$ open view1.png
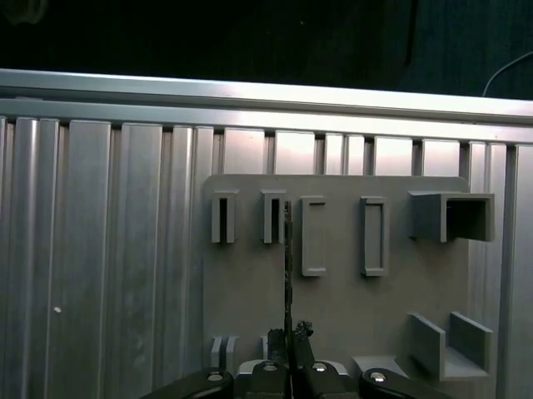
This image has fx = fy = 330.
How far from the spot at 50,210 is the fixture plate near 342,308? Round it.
24 cm
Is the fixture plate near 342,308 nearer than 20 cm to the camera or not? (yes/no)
no
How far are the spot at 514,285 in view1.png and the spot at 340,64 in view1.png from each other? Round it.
97 cm
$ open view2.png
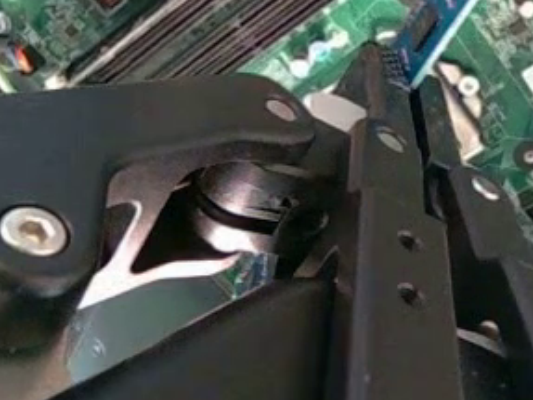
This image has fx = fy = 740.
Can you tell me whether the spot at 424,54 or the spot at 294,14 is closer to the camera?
the spot at 424,54
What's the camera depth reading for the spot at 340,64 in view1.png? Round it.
108 cm
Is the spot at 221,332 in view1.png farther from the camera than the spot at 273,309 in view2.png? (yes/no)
yes
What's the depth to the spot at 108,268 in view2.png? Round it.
10 cm
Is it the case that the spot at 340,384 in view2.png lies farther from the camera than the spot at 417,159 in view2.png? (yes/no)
no
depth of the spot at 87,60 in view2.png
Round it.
24 cm
